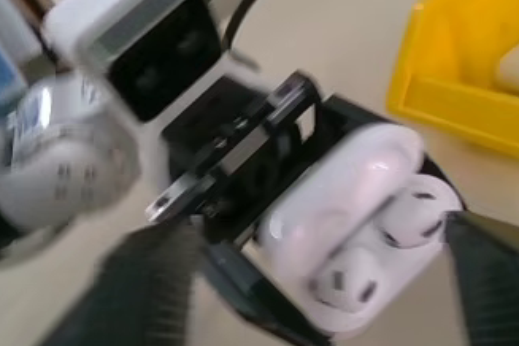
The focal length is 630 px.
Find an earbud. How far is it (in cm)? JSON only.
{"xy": [351, 280], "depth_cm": 17.8}
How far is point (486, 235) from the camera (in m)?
0.089
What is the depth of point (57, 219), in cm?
30.2
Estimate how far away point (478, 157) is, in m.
0.371
